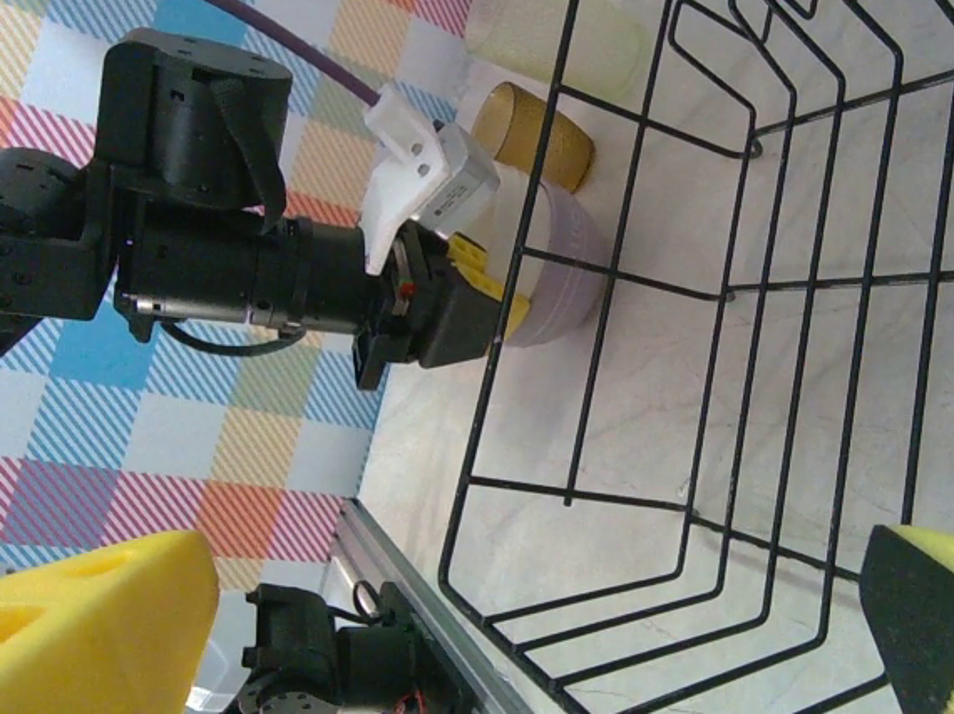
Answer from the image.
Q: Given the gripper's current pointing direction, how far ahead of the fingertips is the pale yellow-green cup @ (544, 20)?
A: 0.40 m.
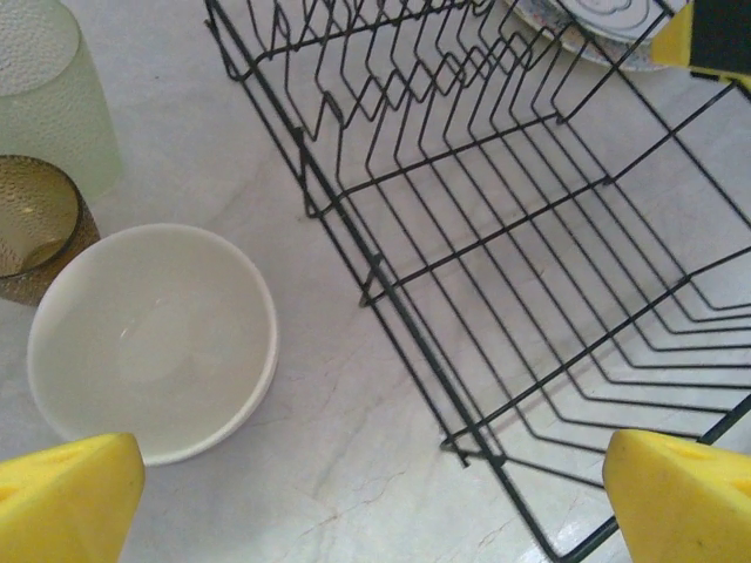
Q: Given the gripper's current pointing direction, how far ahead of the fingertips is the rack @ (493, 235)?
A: 0.29 m.
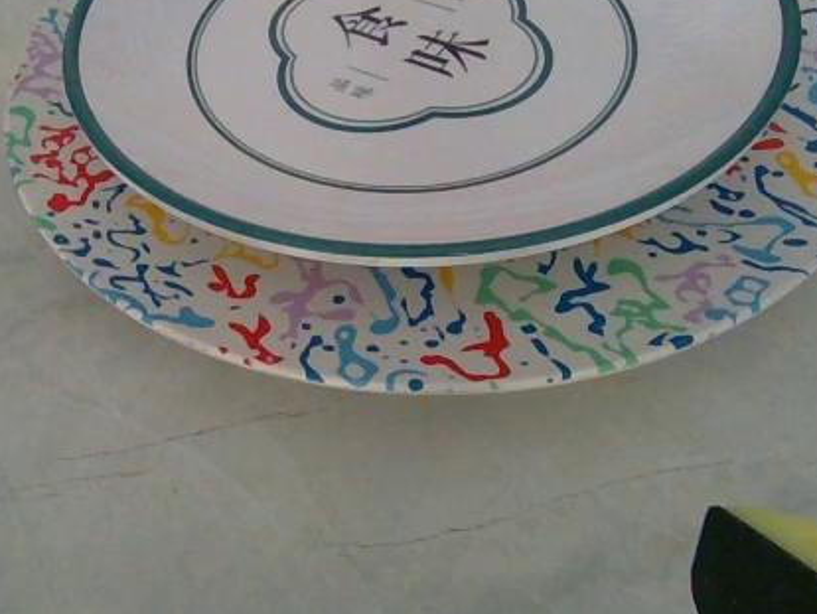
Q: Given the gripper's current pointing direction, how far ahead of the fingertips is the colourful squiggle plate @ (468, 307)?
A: 0.09 m.
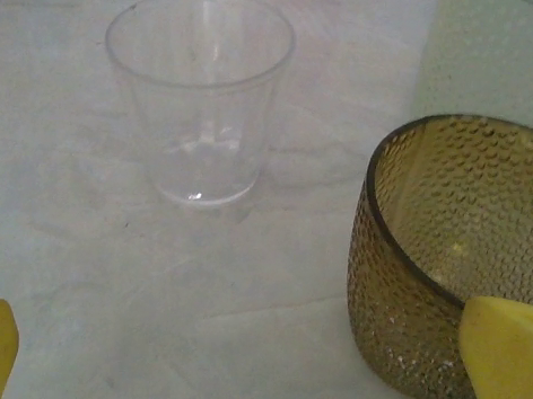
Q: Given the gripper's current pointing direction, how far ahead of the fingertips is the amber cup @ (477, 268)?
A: 0.05 m.
